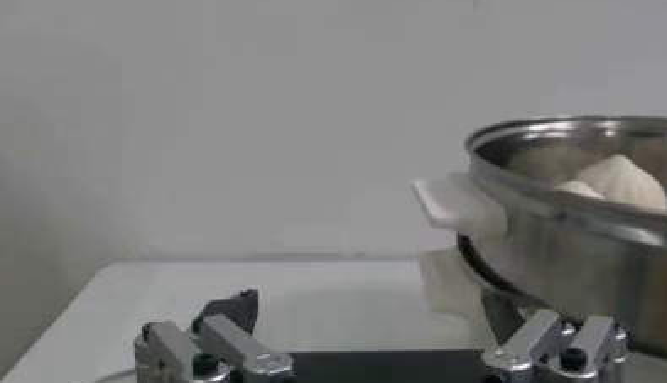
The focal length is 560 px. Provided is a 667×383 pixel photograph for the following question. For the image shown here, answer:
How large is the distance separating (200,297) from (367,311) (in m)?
0.190

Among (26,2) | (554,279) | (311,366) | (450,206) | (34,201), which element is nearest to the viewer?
(311,366)

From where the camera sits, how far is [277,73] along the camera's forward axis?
0.669m

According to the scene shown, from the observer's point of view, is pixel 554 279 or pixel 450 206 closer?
pixel 554 279

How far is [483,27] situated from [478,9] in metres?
0.023

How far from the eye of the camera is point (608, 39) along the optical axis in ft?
2.146

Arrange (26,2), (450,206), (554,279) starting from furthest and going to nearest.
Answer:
(26,2)
(450,206)
(554,279)

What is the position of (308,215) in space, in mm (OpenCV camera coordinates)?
(-32, 30, 724)

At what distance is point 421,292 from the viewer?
0.650m

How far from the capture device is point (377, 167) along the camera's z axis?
0.704 meters

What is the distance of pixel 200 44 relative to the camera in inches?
25.92

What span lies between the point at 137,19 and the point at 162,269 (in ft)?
1.005

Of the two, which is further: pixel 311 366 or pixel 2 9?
pixel 2 9

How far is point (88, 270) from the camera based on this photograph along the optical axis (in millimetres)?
748

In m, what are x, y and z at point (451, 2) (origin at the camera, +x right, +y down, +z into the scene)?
(0.139, -0.223, 0.642)

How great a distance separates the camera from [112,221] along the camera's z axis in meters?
0.726

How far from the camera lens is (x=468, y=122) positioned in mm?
686

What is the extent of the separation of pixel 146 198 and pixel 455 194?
0.485 meters

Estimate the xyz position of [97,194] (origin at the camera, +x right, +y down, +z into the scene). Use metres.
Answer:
(-0.303, 0.004, 0.716)

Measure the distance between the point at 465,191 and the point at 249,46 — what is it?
15.68 inches

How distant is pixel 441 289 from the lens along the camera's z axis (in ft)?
1.185

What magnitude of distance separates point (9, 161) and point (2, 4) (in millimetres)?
191

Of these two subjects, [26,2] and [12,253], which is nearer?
[26,2]
